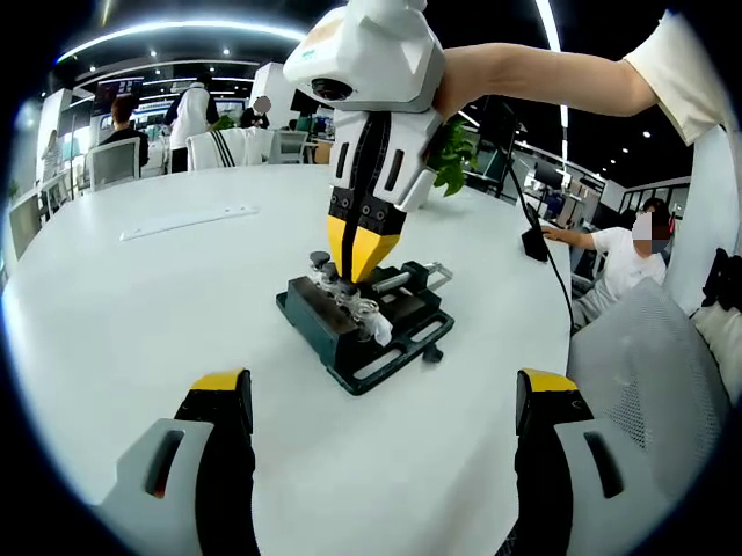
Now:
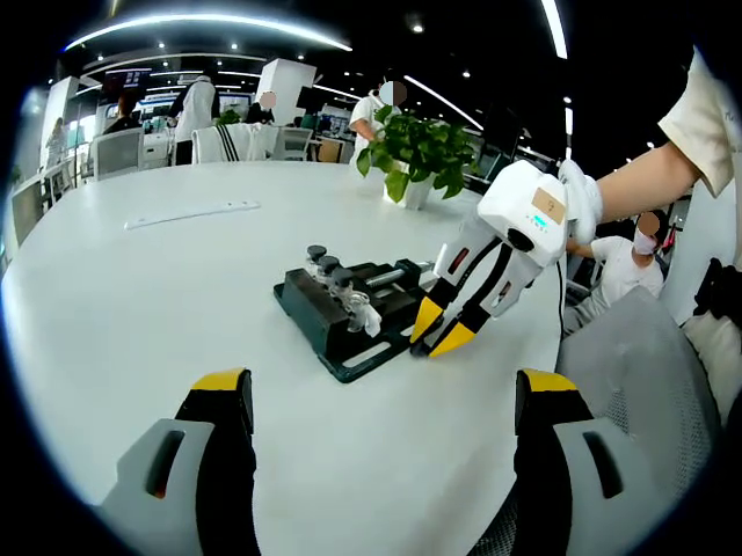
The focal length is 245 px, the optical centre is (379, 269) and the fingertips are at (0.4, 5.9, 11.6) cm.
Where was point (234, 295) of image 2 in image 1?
[235, 305]
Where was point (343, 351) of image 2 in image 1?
[353, 362]
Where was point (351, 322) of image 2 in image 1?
[361, 332]
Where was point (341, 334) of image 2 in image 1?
[350, 344]
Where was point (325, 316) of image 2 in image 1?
[332, 327]
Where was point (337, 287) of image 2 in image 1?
[344, 296]
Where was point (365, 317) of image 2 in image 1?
[375, 326]
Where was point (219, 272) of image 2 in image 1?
[218, 281]
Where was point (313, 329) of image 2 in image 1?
[320, 340]
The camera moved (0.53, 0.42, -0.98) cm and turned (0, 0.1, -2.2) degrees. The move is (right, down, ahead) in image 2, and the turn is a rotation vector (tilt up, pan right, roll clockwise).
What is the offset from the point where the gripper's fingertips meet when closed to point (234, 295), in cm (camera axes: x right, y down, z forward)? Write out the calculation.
In image 1: (235, 305)
Lens distortion: too large to triangulate
Depth ≈ 22.6 cm
Right of the camera ≈ -15.3 cm
Down from the camera ≈ 2.9 cm
From the fingertips = (right, down, depth) - fingertips = (-15.3, 2.9, 22.6) - (0.4, 5.9, 11.6) = (-15.7, -3.0, 11.0) cm
Would the fingertips close on that exact spot? no
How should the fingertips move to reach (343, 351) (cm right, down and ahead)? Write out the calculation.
In image 1: (353, 362)
Lens distortion: small
Corrected for the turn = (353, 362) rotated by (0, -0.1, 2.2) degrees = (349, 361)
Disparity in y = 361 - 351 = 10 px
Pixels from centre = 361 - 269 = 92 px
Depth = (focal length * move down - pixels from centre * move ahead) / disparity = (245 * 0.42 - 92 * (-0.98)) / 10 = (102.9 - (-90.16)) / 10 = 193.06 / 10 = 19.3 cm
Right of the camera ≈ -3.0 cm
Down from the camera ≈ 6.8 cm
From the fingertips = (right, down, depth) - fingertips = (-3.0, 6.8, 19.3) - (0.4, 5.9, 11.6) = (-3.4, 0.9, 7.7) cm
Would the fingertips close on that exact spot? no
